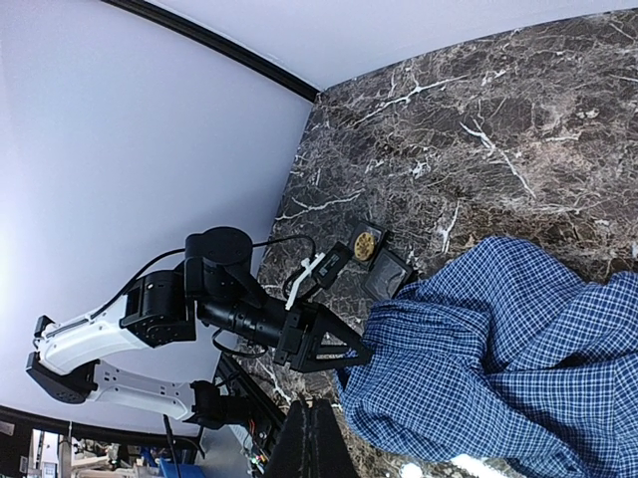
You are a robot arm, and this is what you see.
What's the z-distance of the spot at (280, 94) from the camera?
81.2 centimeters
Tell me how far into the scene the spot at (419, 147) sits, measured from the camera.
49.7 centimeters
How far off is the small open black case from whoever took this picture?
49.0 centimeters
